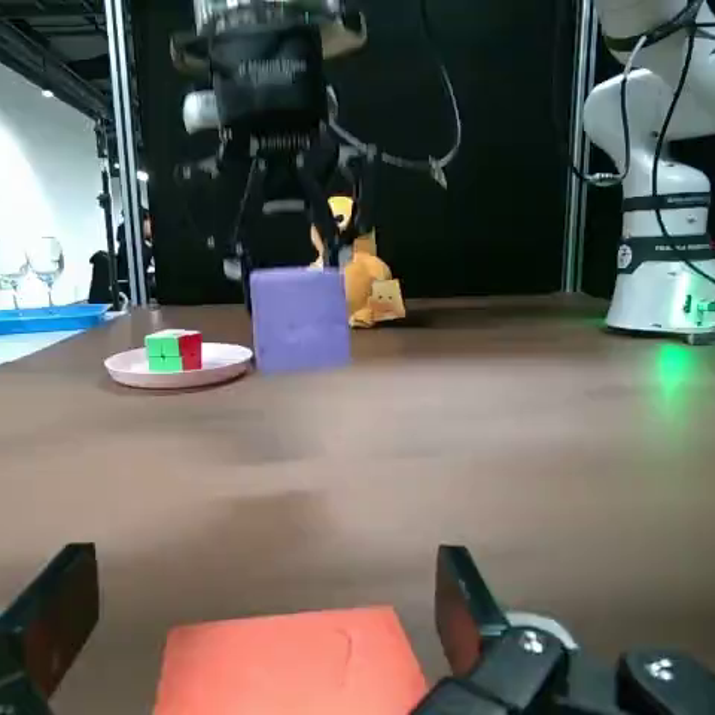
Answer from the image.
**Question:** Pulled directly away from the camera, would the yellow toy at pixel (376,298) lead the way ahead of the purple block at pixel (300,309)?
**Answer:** Yes.

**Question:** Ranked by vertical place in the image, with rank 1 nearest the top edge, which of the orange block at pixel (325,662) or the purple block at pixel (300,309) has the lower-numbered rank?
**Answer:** The purple block.

